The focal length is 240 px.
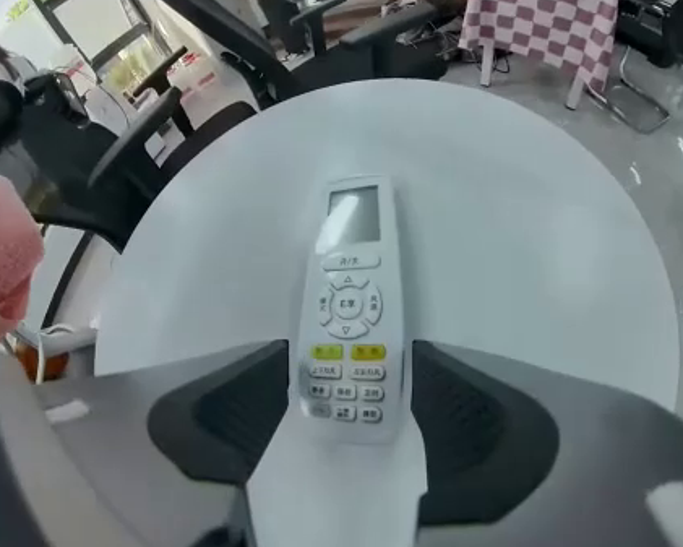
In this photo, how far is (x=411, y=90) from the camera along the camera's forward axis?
0.633 feet

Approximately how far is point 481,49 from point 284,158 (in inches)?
62.98

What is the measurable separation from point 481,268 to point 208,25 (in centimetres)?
63.9

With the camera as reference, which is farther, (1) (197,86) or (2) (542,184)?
(1) (197,86)

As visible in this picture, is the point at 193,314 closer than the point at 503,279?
No

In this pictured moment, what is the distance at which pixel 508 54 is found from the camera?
104.3 centimetres

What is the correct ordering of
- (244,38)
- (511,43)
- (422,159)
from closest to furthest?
(422,159)
(244,38)
(511,43)

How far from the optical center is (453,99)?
0.175 meters

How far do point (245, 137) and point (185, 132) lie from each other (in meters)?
0.758

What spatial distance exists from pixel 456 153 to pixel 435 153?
1.6 centimetres

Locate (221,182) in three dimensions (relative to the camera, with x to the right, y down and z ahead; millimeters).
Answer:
(-127, -91, 231)

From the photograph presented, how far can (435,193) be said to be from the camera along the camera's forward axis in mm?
152

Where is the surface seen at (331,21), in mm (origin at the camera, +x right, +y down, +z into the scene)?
(-135, -2559, 1721)

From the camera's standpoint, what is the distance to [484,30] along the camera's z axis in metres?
0.699

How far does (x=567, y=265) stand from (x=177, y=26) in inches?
129.17

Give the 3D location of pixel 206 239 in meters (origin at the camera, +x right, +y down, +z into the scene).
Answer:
(-0.120, -0.027, 0.202)

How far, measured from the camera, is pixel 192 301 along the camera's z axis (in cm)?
18.0

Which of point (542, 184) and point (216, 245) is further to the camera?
point (216, 245)

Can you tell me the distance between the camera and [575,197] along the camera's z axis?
117mm

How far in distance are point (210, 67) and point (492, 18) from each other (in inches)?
96.13

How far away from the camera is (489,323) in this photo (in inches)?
4.56

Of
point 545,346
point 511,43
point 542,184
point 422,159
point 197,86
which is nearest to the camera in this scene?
point 545,346

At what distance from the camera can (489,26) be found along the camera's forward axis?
670mm
